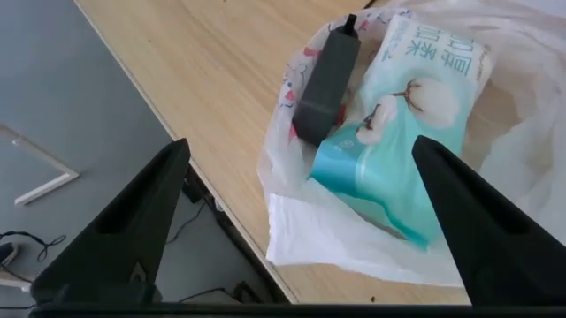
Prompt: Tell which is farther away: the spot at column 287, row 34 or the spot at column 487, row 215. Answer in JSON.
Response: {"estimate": "spot at column 287, row 34"}

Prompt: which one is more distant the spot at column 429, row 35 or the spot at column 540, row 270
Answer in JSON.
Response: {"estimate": "spot at column 429, row 35"}

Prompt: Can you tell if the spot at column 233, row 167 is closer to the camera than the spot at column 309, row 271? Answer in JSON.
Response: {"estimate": false}

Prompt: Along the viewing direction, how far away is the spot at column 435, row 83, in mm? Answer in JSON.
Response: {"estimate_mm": 219}

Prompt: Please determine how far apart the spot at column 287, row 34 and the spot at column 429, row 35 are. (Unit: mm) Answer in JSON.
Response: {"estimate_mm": 190}

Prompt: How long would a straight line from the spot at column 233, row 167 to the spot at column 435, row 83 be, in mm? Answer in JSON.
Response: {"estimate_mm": 188}

